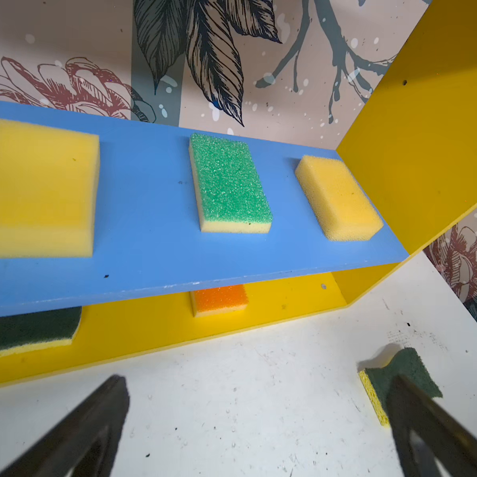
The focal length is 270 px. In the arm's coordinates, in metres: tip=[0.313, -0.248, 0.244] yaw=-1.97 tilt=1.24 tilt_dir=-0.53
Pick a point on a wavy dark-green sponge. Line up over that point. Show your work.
Wavy dark-green sponge: at (32, 330)
Where the gripper would land: (164, 462)
Error right in the picture ~ -0.141 m
Error up in the picture ~ 0.083 m
Picture right, in the arm's axes = (cos(yaw), sin(yaw)) = (cos(-1.97), sin(-1.97)) = (-0.389, -0.921)
Picture up, in the arm's axes = (-sin(yaw), cos(yaw)) = (0.921, -0.389)
Move = error right * picture right + error up * picture up = -0.141 * (-0.389, -0.921) + 0.083 * (0.921, -0.389) = (0.131, 0.098) m
New position = tip + move = (0.313, -0.248) + (0.131, 0.098) = (0.444, -0.150) m
Distance to move = sqrt(0.131**2 + 0.098**2) = 0.164 m
Lined up already (within 0.02 m)? 0.164 >= 0.02, so no
